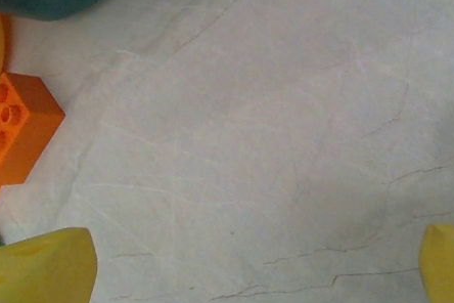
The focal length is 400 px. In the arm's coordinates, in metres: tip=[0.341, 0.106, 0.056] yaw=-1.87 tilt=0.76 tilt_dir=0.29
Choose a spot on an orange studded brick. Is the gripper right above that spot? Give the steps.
Orange studded brick: pixel (8, 128)
Spot straight below the gripper: (320, 219)
Gap right in the picture ≈ -0.143 m
Gap up in the picture ≈ 0.034 m
Picture right, in the arm's axes = (cos(yaw), sin(yaw)) = (cos(-1.87), sin(-1.87)) = (-0.295, -0.956)
Picture up, in the arm's axes = (-sin(yaw), cos(yaw)) = (0.956, -0.295)
Move = gap right × picture right + gap up × picture up = -0.143 × (-0.295, -0.956) + 0.034 × (0.956, -0.295) = (0.075, 0.127) m
Target = tip + move = (0.341, 0.106) + (0.075, 0.127) = (0.416, 0.233) m
Distance to move = √(0.075² + 0.127²) = 0.147 m
Lined up (within 0.02 m)? 0.147 ≥ 0.02, so no
